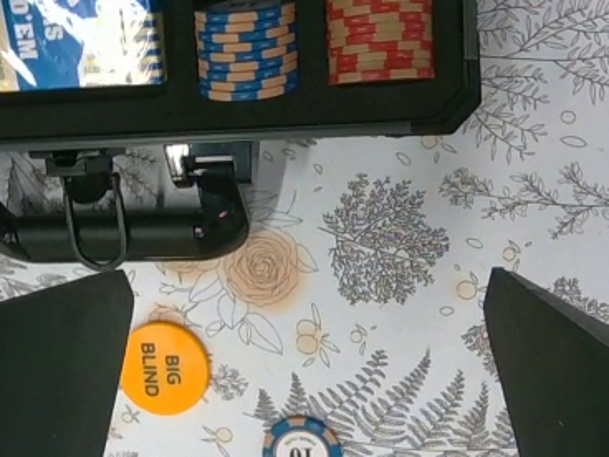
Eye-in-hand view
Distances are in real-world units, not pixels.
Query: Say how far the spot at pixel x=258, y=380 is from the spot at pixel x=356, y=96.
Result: 15.6 cm
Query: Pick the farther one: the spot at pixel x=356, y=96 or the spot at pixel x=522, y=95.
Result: the spot at pixel x=522, y=95
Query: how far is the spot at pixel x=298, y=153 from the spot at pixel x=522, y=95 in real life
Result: 10.5 cm
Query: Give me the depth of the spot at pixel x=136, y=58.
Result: 24.6 cm
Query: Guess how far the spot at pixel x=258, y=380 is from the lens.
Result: 32.7 cm
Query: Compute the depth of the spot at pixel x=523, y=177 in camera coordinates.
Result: 29.3 cm
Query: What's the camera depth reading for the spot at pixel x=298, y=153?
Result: 30.6 cm
